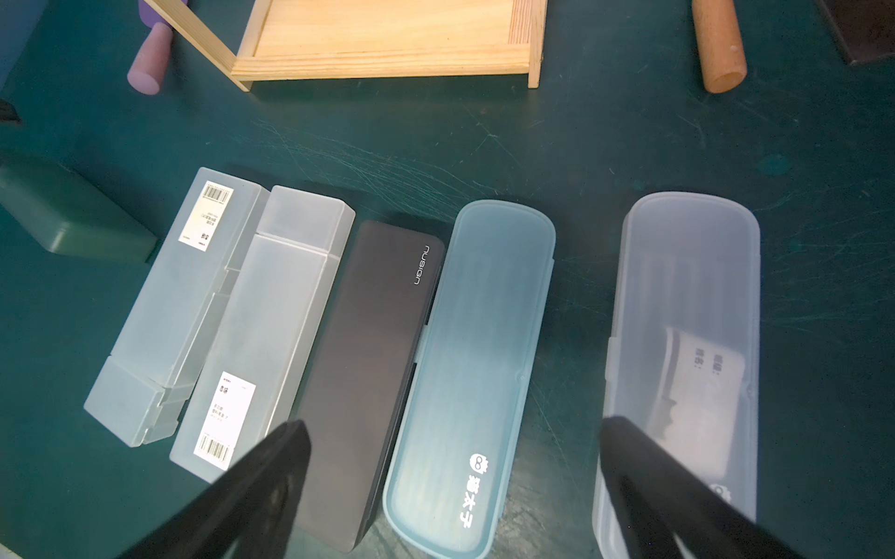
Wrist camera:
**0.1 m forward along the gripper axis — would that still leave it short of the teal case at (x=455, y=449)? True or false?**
False

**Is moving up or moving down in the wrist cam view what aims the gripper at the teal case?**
Down

